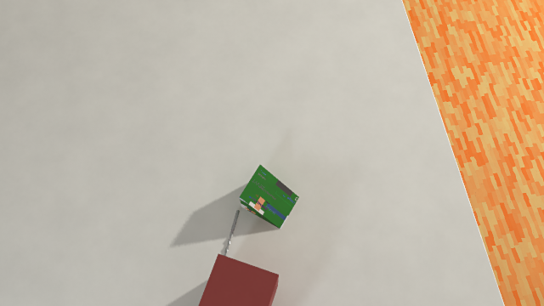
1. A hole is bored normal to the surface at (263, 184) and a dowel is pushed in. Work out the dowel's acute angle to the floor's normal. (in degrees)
Roughly 37 deg.
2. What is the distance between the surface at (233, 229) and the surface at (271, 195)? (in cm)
Roughly 7.2 cm.
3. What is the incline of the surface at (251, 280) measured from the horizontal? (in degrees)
Roughly 0 deg.
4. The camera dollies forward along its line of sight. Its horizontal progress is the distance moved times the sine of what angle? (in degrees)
Roughly 22 deg.
